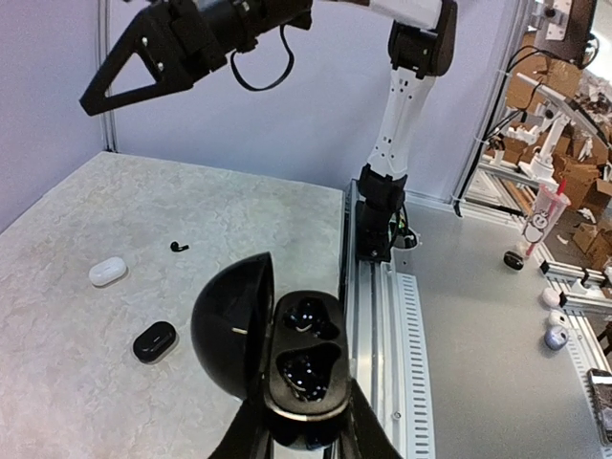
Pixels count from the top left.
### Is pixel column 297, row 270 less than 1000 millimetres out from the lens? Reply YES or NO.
YES

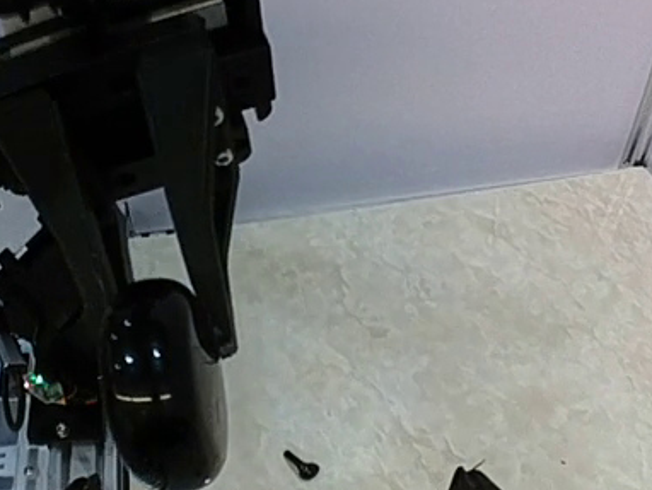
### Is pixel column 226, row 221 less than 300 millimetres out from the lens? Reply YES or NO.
YES

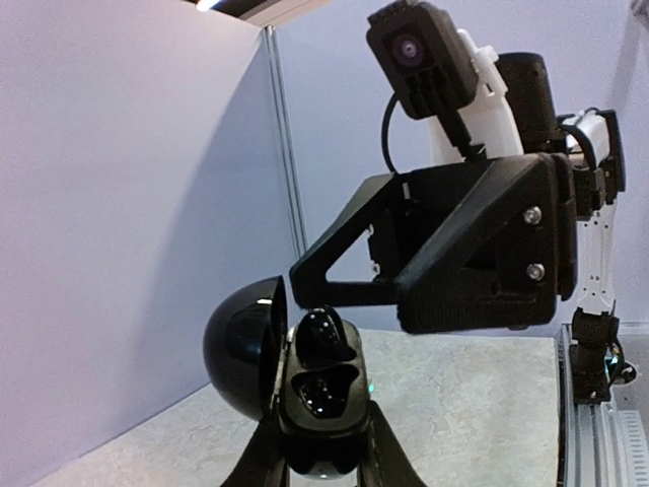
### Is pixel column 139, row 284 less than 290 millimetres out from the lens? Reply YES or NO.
NO

